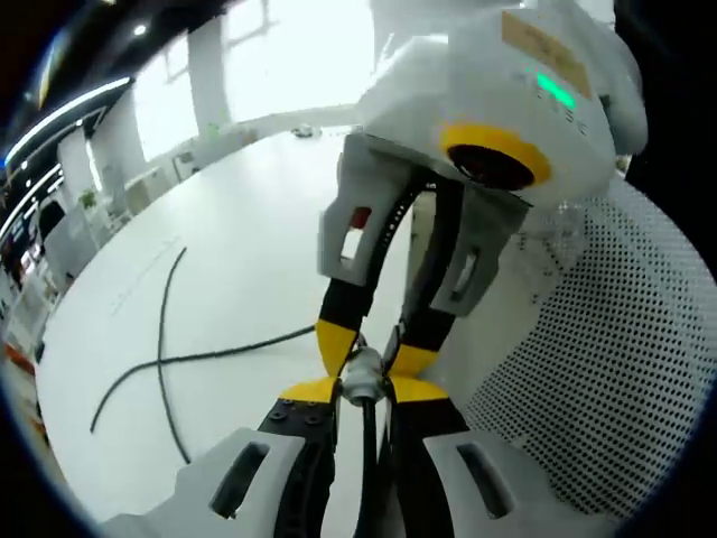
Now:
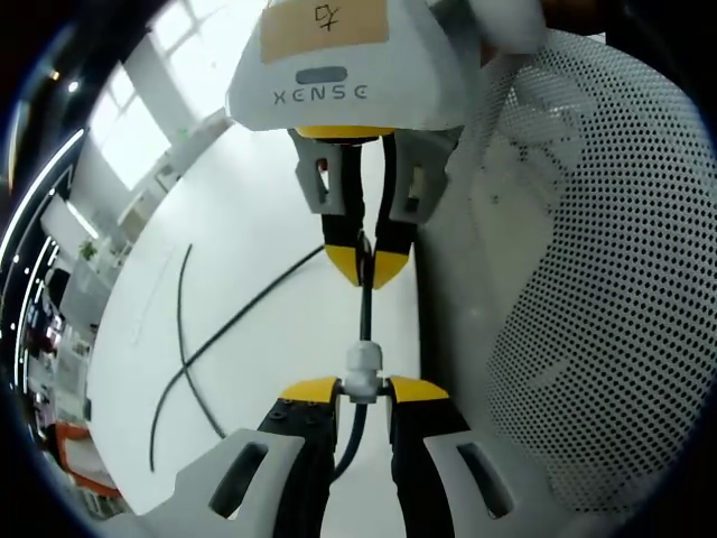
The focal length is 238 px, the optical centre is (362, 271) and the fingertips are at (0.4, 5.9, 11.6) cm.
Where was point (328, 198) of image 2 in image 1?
[348, 262]
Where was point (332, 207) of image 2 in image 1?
[350, 273]
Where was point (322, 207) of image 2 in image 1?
[337, 270]
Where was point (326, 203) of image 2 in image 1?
[344, 266]
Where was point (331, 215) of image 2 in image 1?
[344, 282]
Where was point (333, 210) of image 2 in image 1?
[351, 276]
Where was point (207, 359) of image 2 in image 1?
[184, 369]
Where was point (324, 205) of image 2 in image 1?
[341, 268]
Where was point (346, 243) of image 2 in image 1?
[347, 324]
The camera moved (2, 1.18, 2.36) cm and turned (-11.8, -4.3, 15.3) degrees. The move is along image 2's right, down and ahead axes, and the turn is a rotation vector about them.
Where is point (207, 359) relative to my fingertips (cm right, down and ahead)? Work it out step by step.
Same point in image 1: (184, 369)
Lens distortion: too large to triangulate
Estimated depth ≈ 25.1 cm
Right of the camera ≈ -20.5 cm
Down from the camera ≈ 11.6 cm
From the fingertips = (right, down, depth) - fingertips = (-20.5, 11.6, 25.1) - (0.4, 5.9, 11.6) = (-20.9, 5.7, 13.5) cm
Between the fingers? no
